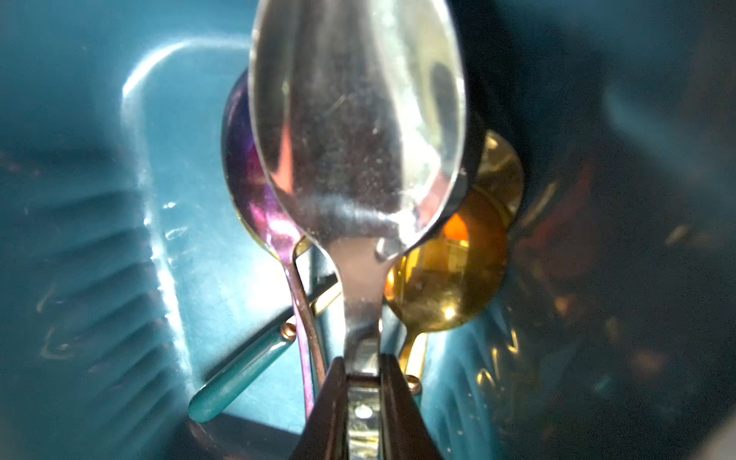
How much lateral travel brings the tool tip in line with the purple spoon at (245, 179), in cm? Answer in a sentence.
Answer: Lining my fingers up with the purple spoon at (245, 179) takes a sideways move of 4.1 cm left.
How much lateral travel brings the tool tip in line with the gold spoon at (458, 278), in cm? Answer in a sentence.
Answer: Lining my fingers up with the gold spoon at (458, 278) takes a sideways move of 3.2 cm right.
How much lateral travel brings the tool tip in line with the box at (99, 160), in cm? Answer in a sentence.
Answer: Lining my fingers up with the box at (99, 160) takes a sideways move of 10.5 cm left.
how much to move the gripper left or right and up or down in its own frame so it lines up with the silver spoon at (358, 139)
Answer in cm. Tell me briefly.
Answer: You'd move 0.2 cm left and 7.7 cm up.
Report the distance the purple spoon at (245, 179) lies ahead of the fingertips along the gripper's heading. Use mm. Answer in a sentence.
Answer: The approach depth from the fingertips to the purple spoon at (245, 179) is about 21 mm.
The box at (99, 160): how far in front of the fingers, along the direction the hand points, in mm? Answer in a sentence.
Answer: Along the gripper's pointing direction, the box at (99, 160) lies ahead of the fingertips by 38 mm.
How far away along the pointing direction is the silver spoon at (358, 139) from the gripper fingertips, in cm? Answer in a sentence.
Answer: To be level with the silver spoon at (358, 139), the gripper must still advance 0.6 cm.
